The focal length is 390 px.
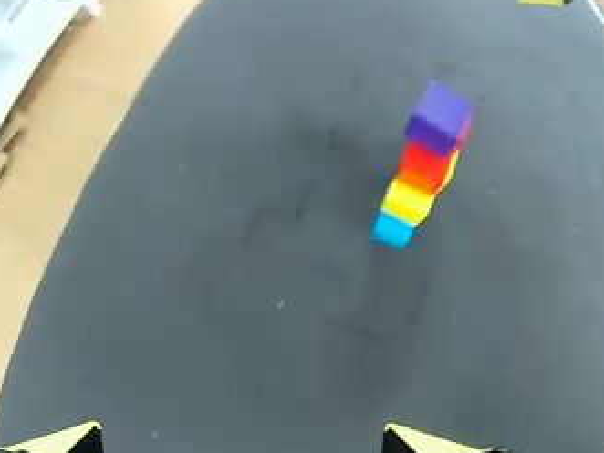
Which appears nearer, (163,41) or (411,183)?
(411,183)

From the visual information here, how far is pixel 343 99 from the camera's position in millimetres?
378

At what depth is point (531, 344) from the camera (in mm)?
318

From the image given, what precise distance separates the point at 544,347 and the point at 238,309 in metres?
0.307

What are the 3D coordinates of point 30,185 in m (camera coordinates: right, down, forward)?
(-0.987, -0.194, 1.164)

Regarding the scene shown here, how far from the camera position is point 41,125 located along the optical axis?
1.219 m

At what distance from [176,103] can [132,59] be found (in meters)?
1.142

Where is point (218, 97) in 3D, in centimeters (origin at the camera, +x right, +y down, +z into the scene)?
(-8.3, -13.7, 38.1)

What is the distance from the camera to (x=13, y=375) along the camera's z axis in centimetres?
31.4

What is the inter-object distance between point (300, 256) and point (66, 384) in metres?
0.270

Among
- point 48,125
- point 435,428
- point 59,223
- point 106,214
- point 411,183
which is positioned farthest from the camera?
point 48,125

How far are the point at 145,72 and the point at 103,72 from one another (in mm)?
187

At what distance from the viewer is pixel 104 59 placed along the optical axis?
1275mm

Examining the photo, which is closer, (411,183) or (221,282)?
(411,183)

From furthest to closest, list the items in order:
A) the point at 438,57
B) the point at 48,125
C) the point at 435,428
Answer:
the point at 48,125
the point at 438,57
the point at 435,428

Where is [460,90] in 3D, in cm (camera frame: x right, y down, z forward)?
(17.7, -15.3, 38.1)

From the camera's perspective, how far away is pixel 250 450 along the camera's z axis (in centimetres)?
29.9

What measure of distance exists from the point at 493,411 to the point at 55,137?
150.9 cm

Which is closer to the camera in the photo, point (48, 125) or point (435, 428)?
point (435, 428)

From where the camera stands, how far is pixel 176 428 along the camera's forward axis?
0.304 meters

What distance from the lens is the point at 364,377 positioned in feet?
1.032

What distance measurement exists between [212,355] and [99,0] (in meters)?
1.749

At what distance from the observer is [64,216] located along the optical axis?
3.725 ft
